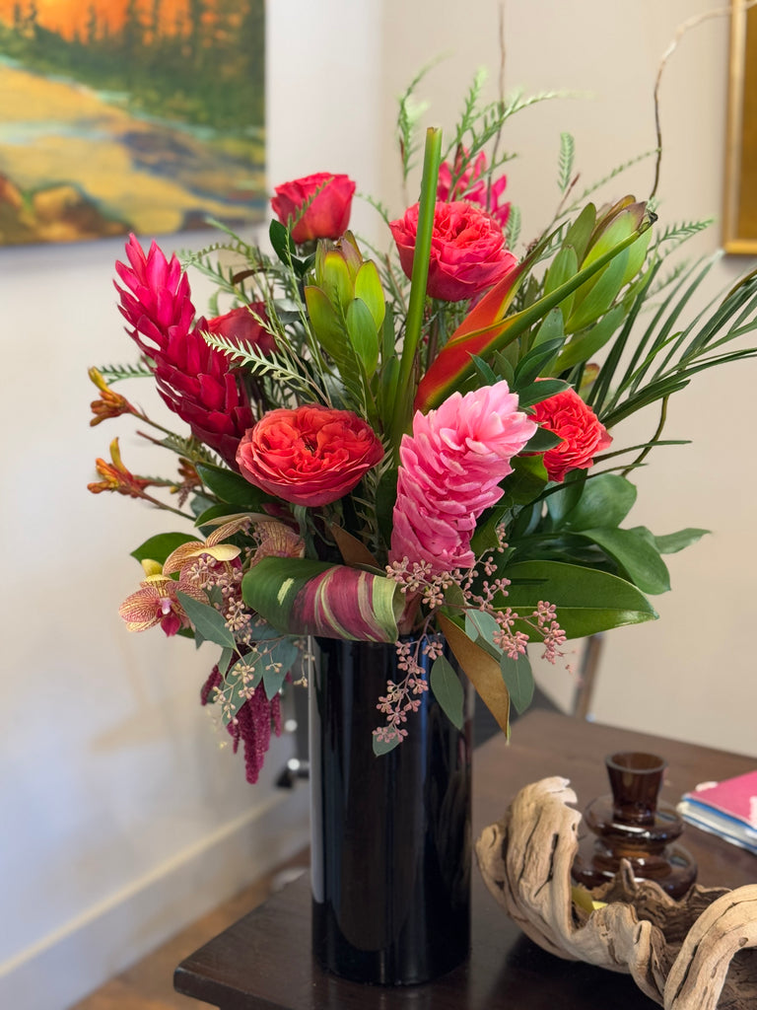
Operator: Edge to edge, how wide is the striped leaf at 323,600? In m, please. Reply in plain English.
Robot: The striped leaf at 323,600: about 0.06 m.
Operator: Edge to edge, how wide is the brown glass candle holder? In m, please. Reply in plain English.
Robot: The brown glass candle holder: about 0.12 m.
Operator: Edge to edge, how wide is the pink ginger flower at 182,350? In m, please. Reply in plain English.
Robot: The pink ginger flower at 182,350: about 0.08 m.
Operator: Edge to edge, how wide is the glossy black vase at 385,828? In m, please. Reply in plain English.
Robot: The glossy black vase at 385,828: about 0.14 m.
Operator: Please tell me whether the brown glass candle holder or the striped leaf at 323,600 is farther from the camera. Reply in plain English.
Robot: The brown glass candle holder is farther.
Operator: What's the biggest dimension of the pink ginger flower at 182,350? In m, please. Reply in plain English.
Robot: I make the pink ginger flower at 182,350 about 0.20 m.
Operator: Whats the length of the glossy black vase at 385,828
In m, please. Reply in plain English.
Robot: 0.31 m, roughly.
